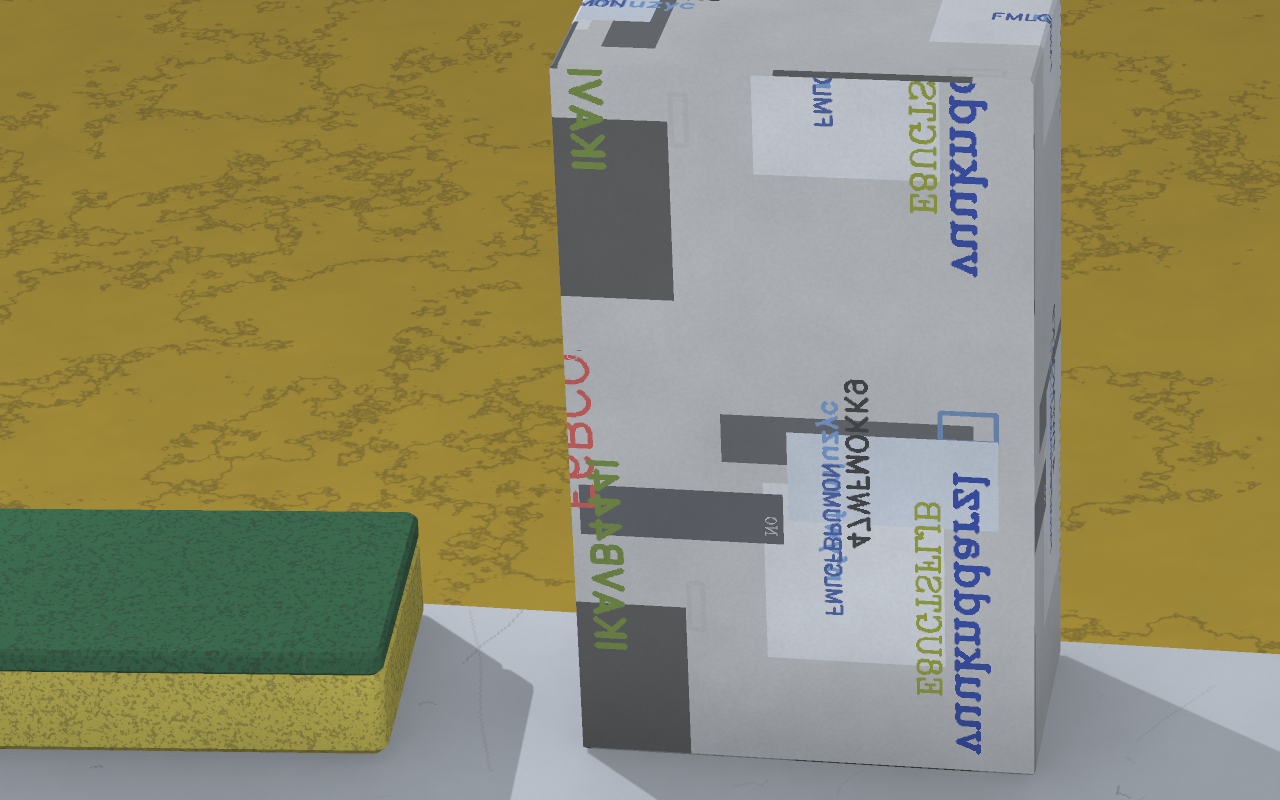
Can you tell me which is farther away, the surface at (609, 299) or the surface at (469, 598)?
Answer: That's the surface at (469, 598).
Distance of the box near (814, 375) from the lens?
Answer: Looks like 42.2 inches.
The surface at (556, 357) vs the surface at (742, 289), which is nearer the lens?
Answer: Closer: the surface at (742, 289)
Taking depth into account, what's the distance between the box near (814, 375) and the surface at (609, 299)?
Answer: The distance is about 1.9 inches.
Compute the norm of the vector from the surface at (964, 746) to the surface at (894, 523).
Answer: 2.3 inches
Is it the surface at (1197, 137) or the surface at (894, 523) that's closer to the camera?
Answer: That would be the surface at (894, 523).
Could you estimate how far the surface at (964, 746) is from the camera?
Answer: I'd estimate 43.6 inches.
